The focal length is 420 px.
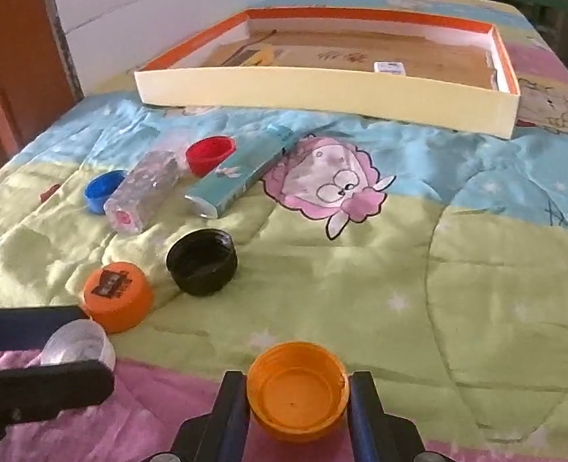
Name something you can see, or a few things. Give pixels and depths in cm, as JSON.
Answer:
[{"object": "orange round plastic cap", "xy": [297, 390], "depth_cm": 11.6}]

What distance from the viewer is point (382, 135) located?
0.256 meters

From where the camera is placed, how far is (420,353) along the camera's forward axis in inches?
5.53

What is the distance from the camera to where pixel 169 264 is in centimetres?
17.5

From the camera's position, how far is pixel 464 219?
0.193m

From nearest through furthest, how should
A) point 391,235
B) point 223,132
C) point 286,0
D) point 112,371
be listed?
point 112,371, point 391,235, point 223,132, point 286,0

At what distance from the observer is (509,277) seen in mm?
162

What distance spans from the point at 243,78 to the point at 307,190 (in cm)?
12.5

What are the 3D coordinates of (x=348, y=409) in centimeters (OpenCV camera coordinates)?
(1.8, 5.1, 11.1)

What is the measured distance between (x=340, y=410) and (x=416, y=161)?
0.165 m

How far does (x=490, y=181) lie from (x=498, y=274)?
73 millimetres

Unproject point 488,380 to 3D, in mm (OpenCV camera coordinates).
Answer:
(73, 52, 128)

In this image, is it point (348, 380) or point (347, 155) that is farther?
point (347, 155)

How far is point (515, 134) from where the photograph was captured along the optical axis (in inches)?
9.97

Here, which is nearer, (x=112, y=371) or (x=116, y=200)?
(x=112, y=371)

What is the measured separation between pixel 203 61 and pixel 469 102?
0.911 feet

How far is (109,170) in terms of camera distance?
267 millimetres

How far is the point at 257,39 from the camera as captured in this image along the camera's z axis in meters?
0.459
